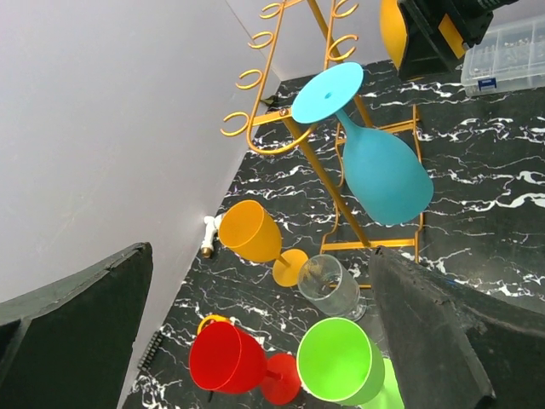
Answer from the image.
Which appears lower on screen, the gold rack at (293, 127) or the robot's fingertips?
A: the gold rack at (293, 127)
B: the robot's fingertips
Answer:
B
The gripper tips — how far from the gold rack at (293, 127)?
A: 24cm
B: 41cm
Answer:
A
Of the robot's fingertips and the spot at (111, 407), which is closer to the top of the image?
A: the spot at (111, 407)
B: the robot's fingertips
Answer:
B
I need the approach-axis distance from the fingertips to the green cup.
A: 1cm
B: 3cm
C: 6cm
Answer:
C
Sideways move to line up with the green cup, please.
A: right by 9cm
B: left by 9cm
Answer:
A
